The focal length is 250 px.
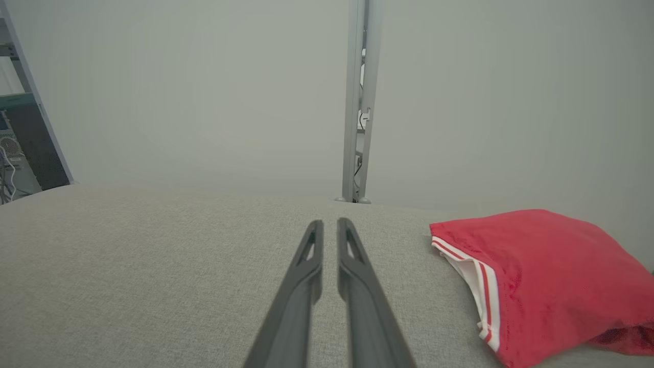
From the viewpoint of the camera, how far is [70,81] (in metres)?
0.701

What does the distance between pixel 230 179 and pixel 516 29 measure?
0.809 meters

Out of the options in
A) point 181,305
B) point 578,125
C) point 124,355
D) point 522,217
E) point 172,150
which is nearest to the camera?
point 124,355

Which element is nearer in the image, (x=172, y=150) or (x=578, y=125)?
(x=578, y=125)

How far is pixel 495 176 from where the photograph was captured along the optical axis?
66.7 centimetres

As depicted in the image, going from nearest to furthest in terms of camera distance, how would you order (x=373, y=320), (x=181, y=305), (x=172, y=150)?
(x=373, y=320) < (x=181, y=305) < (x=172, y=150)

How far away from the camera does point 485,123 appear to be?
2.022 feet

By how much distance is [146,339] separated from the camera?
7.94 inches

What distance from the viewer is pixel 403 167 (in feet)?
2.298

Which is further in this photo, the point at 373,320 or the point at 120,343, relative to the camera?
the point at 120,343

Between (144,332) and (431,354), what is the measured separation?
0.775 feet

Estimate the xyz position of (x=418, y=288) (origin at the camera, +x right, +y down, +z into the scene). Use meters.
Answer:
(0.094, 0.087, 0.258)

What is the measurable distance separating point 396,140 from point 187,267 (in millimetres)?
574

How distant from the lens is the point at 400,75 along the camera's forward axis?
1.979ft

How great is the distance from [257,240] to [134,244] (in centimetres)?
15.1

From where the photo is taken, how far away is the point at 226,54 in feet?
2.063

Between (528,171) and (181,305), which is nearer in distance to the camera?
(181,305)

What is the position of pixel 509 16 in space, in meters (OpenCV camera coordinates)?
(0.388, -0.400, 0.516)

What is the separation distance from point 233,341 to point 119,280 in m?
0.152

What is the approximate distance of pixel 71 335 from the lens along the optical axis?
0.202m

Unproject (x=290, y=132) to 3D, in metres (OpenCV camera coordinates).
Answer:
(-0.100, -0.198, 0.693)

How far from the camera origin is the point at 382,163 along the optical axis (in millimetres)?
706

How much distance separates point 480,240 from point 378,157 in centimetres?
45.0
